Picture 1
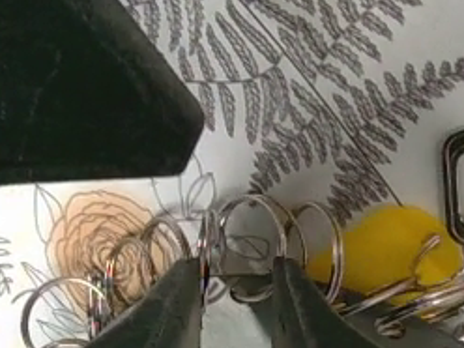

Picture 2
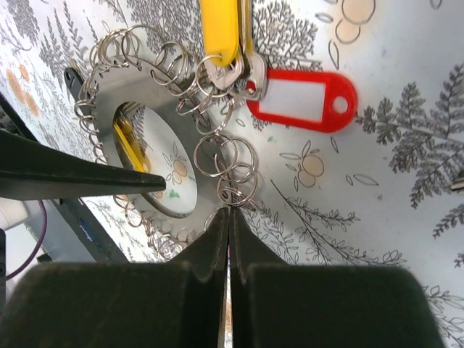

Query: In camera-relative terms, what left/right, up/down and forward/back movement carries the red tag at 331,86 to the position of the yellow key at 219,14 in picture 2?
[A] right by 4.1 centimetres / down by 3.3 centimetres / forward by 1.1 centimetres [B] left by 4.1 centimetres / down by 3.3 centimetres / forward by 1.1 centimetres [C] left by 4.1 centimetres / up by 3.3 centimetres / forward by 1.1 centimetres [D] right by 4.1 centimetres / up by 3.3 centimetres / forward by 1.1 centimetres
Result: C
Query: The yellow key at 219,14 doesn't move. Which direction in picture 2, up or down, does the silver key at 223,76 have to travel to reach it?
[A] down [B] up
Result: B
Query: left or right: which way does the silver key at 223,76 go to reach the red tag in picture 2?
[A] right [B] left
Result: A
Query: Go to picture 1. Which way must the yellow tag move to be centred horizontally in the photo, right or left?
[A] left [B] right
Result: A
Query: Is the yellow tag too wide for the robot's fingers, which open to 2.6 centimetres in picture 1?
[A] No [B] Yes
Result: A
